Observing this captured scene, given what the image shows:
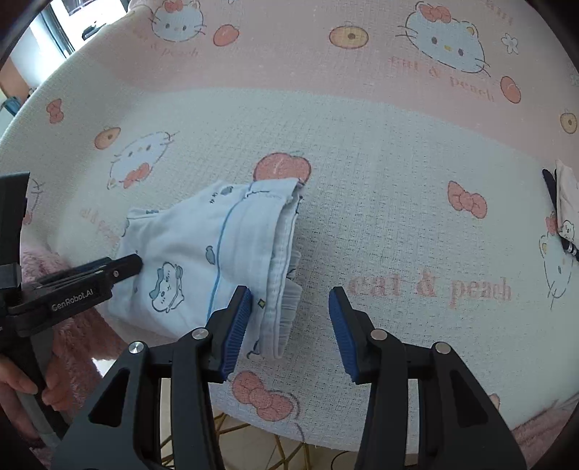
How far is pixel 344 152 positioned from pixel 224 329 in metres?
0.210

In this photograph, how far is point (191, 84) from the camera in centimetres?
31.4

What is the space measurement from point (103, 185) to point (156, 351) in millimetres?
336

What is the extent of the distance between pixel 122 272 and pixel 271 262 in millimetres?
132

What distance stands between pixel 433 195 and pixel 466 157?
0.099 meters

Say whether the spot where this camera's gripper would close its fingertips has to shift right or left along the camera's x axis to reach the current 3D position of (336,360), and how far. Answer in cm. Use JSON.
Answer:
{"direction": "right", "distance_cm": 3.6}

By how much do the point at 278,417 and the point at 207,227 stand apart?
6.29 inches

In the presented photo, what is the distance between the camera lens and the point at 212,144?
0.834 feet

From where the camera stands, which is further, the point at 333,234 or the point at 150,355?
the point at 333,234

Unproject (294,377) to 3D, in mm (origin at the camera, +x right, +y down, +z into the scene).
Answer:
(4, 108, 151)

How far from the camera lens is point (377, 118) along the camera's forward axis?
237mm

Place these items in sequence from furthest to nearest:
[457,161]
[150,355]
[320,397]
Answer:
[457,161]
[320,397]
[150,355]

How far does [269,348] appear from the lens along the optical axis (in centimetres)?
12.1

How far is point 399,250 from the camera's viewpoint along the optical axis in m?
0.176

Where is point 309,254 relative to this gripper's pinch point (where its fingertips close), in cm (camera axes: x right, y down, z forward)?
(1.6, -2.4, 5.7)

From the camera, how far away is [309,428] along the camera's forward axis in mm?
132

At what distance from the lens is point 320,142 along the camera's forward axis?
0.232 m

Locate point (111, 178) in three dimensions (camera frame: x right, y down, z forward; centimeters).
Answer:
(-27.9, -9.7, 25.8)

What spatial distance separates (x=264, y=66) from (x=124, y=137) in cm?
27.9

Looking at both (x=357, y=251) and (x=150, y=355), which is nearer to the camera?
(x=150, y=355)

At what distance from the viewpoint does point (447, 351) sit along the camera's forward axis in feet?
0.197

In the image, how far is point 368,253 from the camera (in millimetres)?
179

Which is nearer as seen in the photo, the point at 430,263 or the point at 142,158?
the point at 430,263

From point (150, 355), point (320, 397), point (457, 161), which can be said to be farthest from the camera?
point (457, 161)

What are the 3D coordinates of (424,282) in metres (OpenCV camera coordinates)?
(0.115, 0.036, 0.162)

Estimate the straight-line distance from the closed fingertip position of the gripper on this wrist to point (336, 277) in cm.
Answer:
6.0

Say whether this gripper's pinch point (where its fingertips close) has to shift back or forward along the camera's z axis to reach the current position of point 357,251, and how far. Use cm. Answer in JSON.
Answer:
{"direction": "forward", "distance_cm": 5.2}
